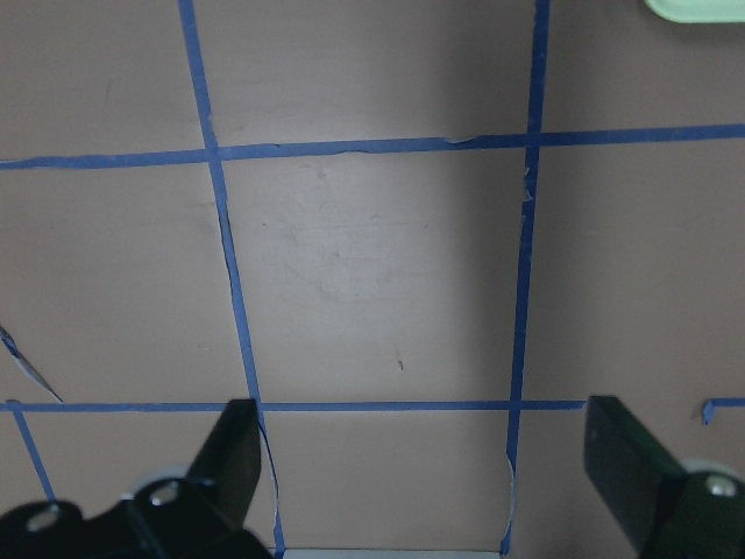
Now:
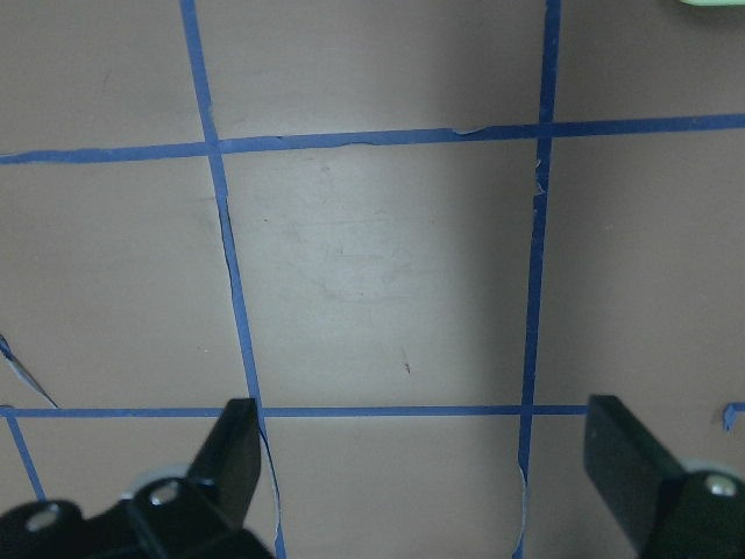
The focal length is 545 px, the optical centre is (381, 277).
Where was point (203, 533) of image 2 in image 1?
on the gripper
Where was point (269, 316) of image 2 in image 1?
[267, 315]
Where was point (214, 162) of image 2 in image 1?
[214, 168]
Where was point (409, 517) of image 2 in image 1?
[402, 506]
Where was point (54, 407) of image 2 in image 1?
[59, 401]
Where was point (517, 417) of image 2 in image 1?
[506, 412]
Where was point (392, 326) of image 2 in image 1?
[386, 326]
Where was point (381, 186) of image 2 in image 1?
[375, 193]
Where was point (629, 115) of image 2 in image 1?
[614, 126]
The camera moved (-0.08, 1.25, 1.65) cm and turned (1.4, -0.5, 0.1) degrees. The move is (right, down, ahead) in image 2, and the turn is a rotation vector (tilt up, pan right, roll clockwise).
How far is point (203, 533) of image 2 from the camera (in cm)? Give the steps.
Match in image 1: it moves with the camera, so can't triangulate
Depth by eye ~ 8.3 cm
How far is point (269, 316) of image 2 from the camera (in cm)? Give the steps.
Match in image 1: (267, 315)
Lens distortion: small
Corrected for the turn = (267, 315) rotated by (-1.4, 0.5, -0.1) degrees = (272, 329)
Shift in y = 329 - 316 = 13 px
Pixels from centre = 329 - 277 = 52 px
Depth = (focal length * move down - pixels from centre * move ahead) / shift = (545 * 1.25 - 52 * 1.65) / 13 = (681.25 - 85.8) / 13 = 595.45 / 13 = 45.8 cm
